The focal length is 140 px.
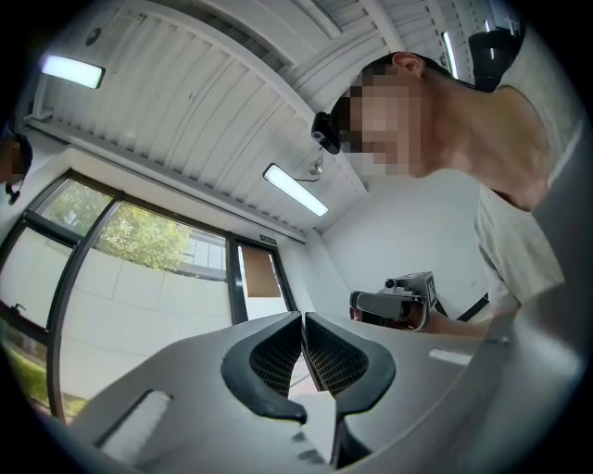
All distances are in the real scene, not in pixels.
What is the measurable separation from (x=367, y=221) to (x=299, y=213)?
1.22 m

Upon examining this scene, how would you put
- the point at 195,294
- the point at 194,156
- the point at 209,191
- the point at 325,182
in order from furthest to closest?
the point at 325,182
the point at 209,191
the point at 194,156
the point at 195,294

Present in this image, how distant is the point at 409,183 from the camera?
1967mm

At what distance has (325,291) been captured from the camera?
216.8cm

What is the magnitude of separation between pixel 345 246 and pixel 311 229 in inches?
31.67

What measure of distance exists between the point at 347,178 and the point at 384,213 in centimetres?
87.5

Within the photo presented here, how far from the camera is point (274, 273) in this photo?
2109 mm

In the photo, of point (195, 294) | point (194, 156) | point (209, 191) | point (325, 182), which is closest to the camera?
point (195, 294)

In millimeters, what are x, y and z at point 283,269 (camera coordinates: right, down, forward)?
(-220, 541, 2234)

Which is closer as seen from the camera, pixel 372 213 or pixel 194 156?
pixel 194 156

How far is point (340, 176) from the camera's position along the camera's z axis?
7.136 ft

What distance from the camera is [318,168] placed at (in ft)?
5.21

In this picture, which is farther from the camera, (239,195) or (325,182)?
(325,182)

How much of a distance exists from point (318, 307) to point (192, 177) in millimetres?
2358

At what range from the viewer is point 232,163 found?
1.53 meters

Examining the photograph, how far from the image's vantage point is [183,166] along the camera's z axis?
1.30 meters

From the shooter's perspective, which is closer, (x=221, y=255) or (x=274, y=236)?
(x=221, y=255)

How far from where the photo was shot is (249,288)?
5.256ft

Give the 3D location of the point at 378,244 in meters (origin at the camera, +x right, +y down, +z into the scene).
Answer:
(1.297, 0.131, 2.062)

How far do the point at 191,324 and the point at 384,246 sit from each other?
258.1cm

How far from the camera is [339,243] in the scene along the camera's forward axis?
8.358 feet

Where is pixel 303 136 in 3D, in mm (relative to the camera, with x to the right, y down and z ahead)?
(76, -1288, 1572)

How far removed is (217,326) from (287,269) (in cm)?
130.7
